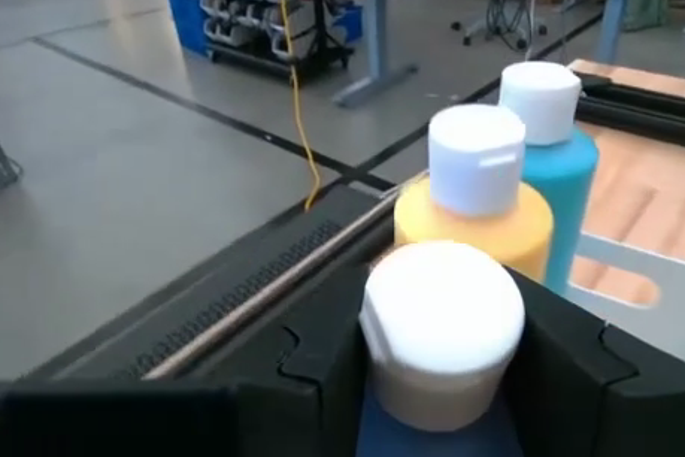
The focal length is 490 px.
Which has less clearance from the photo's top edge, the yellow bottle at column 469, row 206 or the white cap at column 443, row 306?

the yellow bottle

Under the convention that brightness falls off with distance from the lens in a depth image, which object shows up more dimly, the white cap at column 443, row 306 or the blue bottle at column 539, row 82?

the blue bottle

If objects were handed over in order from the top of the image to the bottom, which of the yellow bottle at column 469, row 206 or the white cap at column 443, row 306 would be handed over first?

the yellow bottle

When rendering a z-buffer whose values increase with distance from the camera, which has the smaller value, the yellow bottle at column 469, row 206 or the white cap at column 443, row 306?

the white cap

